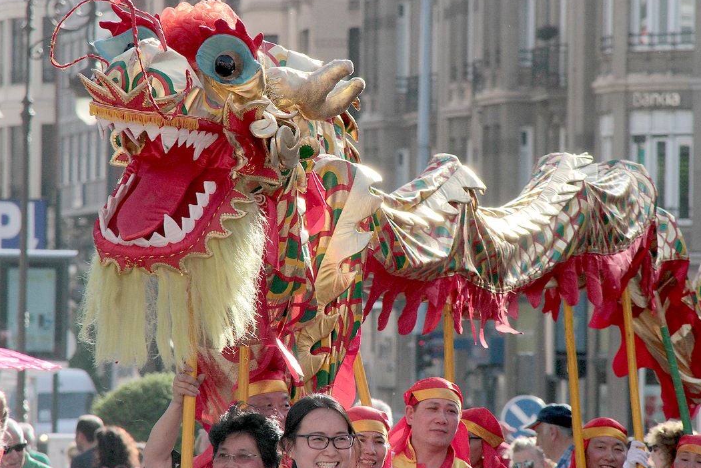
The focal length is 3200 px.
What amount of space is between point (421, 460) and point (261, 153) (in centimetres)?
226

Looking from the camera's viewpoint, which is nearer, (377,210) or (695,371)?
(377,210)

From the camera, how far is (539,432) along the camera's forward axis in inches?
781

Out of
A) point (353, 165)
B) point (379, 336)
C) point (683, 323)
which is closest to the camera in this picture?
point (353, 165)

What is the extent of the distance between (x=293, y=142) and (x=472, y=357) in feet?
164

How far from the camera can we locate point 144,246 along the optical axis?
478 inches

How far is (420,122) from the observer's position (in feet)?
188

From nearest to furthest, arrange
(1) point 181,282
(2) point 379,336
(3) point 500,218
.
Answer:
1. (1) point 181,282
2. (3) point 500,218
3. (2) point 379,336

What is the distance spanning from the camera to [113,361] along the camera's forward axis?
12.4m

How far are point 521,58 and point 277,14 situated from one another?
16710 millimetres

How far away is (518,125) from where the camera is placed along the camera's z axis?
62116 millimetres

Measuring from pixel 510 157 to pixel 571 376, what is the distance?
44.2m

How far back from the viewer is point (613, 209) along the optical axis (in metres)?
18.7

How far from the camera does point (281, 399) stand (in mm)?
13125

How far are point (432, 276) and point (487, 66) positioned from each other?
157ft

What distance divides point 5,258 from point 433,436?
23.0 m

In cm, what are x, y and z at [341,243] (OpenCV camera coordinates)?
(-4, 4, 1395)

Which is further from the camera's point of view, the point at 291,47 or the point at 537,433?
the point at 291,47

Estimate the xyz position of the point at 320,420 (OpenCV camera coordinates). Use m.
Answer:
(-0.10, 0.63, 10.77)

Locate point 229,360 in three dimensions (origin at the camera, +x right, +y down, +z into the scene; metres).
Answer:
(-0.49, 0.52, 13.04)

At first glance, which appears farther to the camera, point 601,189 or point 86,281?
point 601,189

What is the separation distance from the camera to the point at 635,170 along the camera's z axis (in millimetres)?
19953

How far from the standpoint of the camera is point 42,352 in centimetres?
3706
